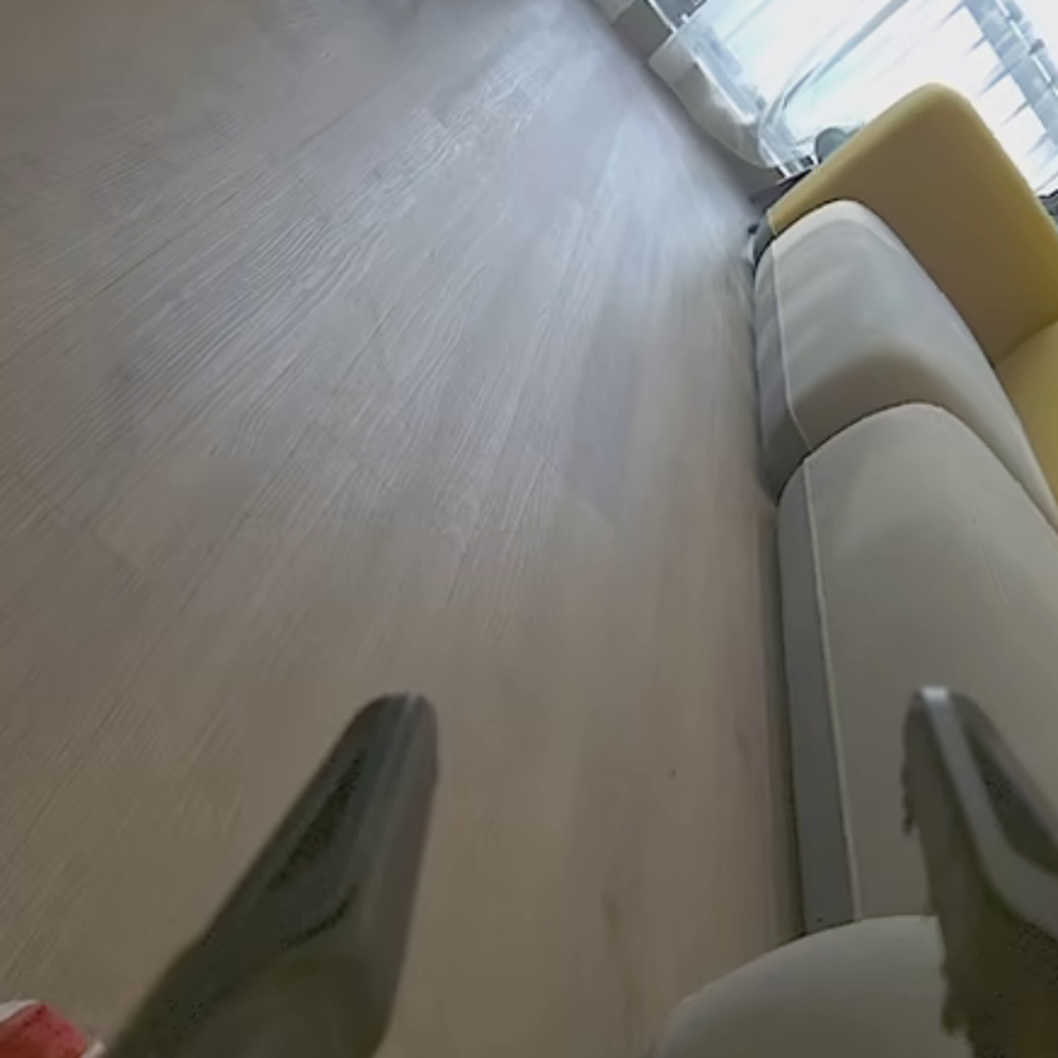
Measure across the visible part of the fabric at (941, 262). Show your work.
Real span ≈ 63.0 cm
Endpoints: (852, 139), (1005, 351)
Span in the image = √((1005 - 852)² + (351 - 139)²) = 261 px
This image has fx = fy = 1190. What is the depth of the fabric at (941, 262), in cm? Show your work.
Depth = focal length × real span / span in the image = 1190 × 63.0 / 261 = 287.2 cm
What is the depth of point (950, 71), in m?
3.649
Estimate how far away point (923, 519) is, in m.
1.483
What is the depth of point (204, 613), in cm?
79.4
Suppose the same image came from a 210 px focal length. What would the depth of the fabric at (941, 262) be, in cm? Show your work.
Depth = focal length × real span / span in the image = 210 × 63.0 / 261 = 50.7 cm
